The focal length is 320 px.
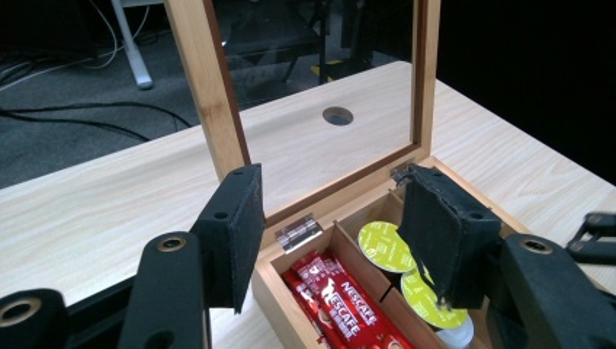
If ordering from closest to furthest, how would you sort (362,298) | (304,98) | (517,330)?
(517,330) < (304,98) < (362,298)

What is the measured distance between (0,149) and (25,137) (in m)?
0.087

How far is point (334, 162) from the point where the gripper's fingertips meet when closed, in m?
0.166

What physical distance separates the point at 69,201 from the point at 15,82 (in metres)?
1.683

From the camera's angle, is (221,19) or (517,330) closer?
(517,330)

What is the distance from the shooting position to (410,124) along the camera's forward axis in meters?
0.323

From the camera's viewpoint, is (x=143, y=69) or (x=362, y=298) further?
(x=143, y=69)

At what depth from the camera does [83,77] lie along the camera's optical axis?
157.9 centimetres

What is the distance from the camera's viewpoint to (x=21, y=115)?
4.423 ft

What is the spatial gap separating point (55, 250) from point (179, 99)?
1347 mm

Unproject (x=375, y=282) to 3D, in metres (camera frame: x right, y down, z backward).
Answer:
(0.055, 0.087, -0.255)

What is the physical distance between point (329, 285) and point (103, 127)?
4.733ft

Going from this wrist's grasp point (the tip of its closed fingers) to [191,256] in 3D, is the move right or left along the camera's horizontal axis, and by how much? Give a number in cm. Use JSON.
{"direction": "left", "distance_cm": 3.3}

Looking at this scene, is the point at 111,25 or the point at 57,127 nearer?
the point at 57,127

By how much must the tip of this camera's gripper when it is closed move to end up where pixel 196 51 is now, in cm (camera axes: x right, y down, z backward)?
(-7.2, -7.7, -6.3)

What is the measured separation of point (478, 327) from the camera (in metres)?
0.271

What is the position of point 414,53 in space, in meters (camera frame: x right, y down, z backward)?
(0.098, -0.112, -0.288)

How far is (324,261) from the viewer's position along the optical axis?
28.6cm

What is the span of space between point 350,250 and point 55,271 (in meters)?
0.282

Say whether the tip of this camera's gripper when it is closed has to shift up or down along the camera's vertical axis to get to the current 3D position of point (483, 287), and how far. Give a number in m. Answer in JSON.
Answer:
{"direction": "down", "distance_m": 0.019}

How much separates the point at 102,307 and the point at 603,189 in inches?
23.47

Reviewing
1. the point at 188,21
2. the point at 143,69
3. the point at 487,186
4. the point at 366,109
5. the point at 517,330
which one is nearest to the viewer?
the point at 517,330

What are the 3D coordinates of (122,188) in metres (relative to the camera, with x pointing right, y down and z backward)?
(-0.221, 0.016, -0.374)

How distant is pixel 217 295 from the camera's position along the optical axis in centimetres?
7.7

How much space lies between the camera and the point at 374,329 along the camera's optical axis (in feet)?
0.787

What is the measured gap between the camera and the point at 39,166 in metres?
1.173

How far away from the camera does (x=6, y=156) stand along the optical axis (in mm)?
1189
